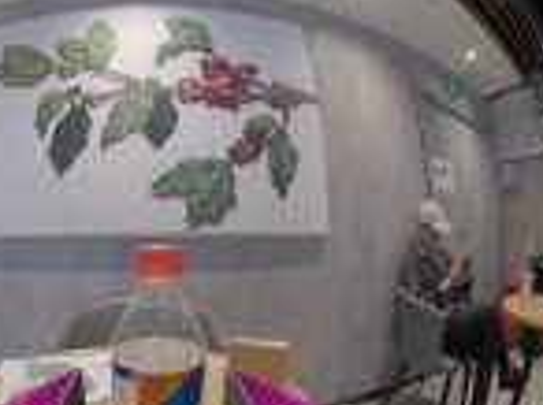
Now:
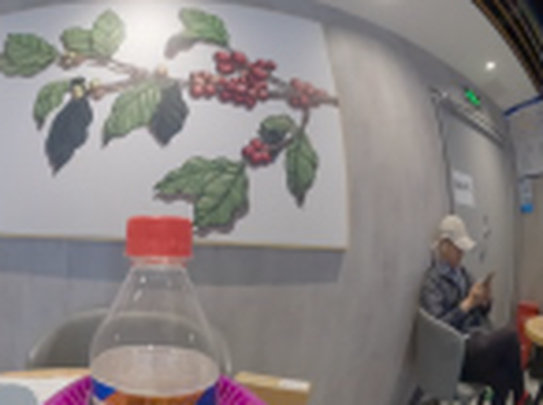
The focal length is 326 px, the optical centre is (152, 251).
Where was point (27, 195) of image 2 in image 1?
[34, 198]
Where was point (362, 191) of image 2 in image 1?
[341, 181]
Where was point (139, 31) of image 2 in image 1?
[130, 41]
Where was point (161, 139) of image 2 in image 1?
[155, 142]
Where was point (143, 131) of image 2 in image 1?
[138, 136]
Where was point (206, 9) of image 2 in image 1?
[192, 16]
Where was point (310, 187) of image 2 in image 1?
[292, 181]
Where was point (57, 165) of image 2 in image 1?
[61, 169]
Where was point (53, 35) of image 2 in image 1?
[49, 46]
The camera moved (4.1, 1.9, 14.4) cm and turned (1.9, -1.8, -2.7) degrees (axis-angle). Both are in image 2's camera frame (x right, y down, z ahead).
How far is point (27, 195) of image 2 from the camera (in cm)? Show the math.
Match in image 1: (34, 198)
Lens distortion: too large to triangulate
Depth ≈ 128.2 cm
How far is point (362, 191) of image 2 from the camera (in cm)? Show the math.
Match in image 1: (341, 181)
Lens distortion: too large to triangulate
Depth ≈ 129.4 cm
